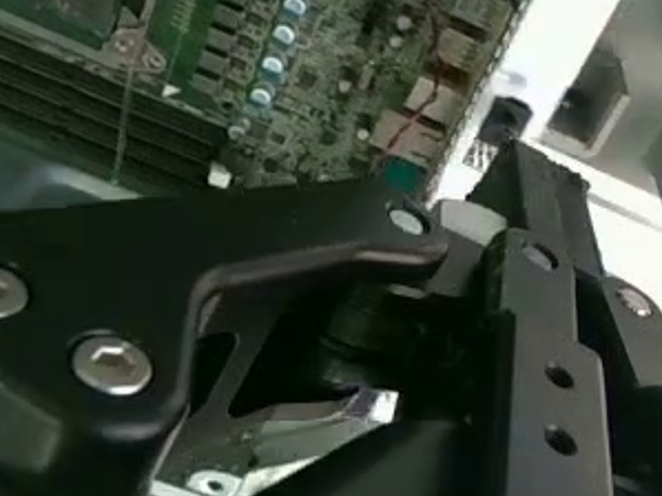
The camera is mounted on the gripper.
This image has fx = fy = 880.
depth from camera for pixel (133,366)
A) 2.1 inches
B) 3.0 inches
B

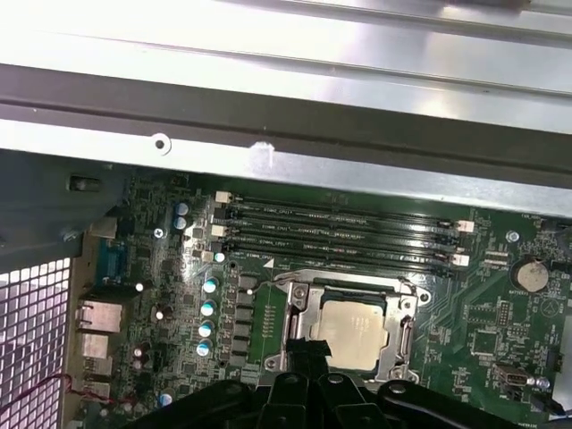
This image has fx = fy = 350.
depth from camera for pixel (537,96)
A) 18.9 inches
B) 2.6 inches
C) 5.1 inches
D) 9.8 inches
D

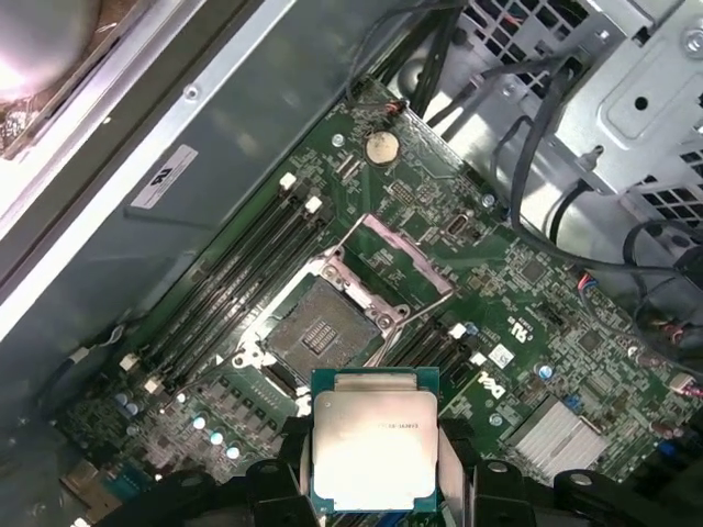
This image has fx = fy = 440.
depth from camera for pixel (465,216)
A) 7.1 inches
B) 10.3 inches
B

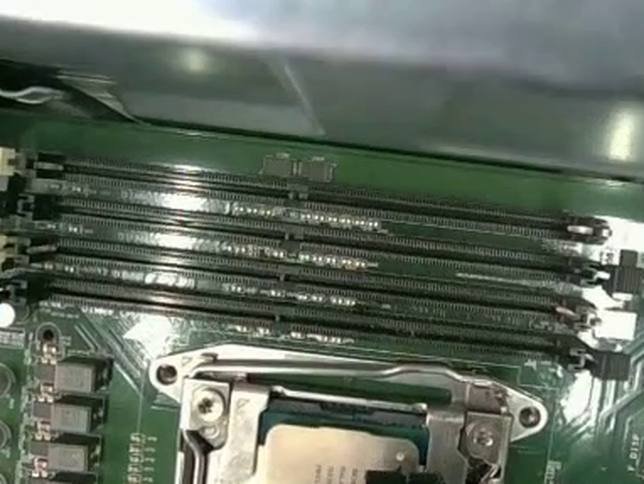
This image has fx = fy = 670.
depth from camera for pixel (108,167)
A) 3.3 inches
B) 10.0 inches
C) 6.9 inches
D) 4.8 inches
C

